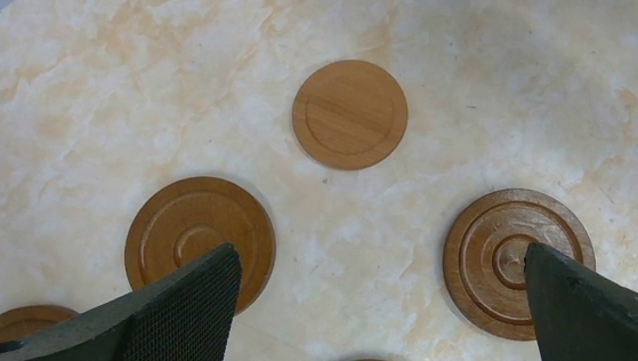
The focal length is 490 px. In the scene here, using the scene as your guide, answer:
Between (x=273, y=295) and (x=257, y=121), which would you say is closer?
(x=273, y=295)

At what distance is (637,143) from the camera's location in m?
0.357

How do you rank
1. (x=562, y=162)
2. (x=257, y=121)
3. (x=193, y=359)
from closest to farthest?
(x=193, y=359), (x=562, y=162), (x=257, y=121)

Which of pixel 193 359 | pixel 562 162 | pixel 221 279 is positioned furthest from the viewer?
pixel 562 162

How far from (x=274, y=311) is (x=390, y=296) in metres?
0.086

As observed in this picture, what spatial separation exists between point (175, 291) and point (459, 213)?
11.44 inches

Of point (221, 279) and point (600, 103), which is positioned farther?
point (600, 103)

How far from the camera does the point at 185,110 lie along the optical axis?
1.356 ft

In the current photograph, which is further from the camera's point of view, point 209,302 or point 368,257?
point 368,257

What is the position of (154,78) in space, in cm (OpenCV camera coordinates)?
(-13.2, -8.3, 42.4)

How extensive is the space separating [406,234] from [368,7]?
0.635ft

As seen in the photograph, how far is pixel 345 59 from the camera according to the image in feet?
1.330

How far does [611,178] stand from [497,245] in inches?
4.18

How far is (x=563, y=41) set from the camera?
384mm

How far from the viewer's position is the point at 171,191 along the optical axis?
0.386m

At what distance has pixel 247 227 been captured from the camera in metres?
0.373

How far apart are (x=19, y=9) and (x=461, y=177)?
0.399 m

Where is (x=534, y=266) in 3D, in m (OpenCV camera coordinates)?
(0.061, 0.024, 0.132)

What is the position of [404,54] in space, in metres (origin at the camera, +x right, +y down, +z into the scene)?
(0.071, -0.103, 0.400)

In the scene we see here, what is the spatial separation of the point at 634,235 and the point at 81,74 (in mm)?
457

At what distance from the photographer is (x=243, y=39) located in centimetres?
42.2

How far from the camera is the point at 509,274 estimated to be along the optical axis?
341 mm

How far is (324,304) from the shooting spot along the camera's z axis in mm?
362
